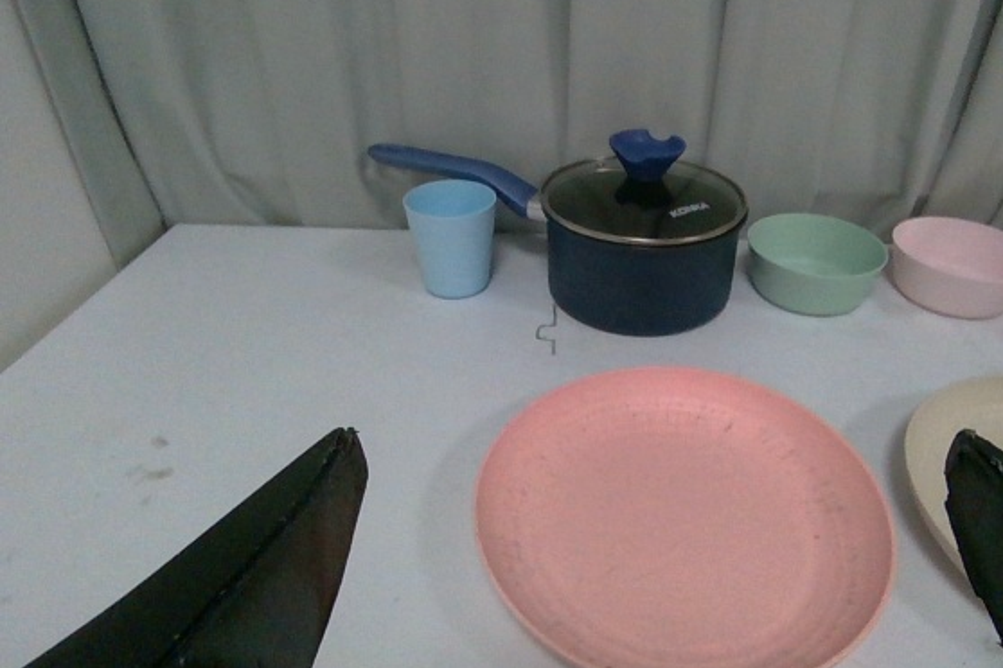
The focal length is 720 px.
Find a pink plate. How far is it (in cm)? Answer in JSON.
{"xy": [689, 536], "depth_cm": 41.2}
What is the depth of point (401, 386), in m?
0.526
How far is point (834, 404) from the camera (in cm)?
52.1
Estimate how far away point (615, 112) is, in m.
0.626
